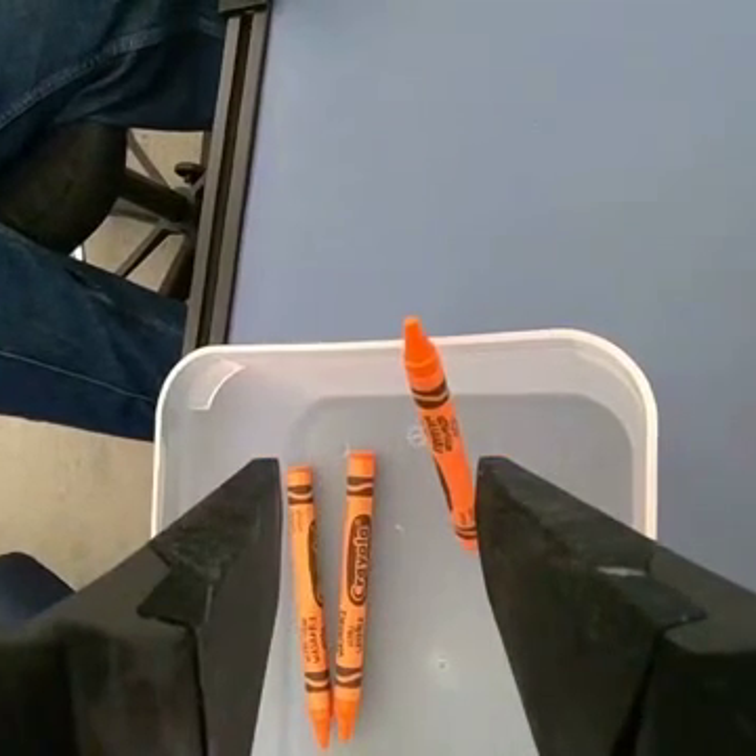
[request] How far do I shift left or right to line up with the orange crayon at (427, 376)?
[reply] 1.4cm to the right, approximately.
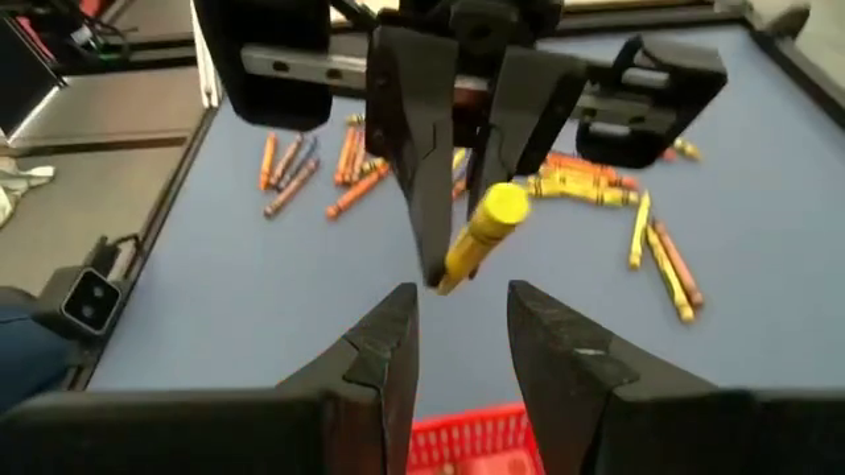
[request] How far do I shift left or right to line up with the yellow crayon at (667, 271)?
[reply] 19.3cm to the right, approximately.
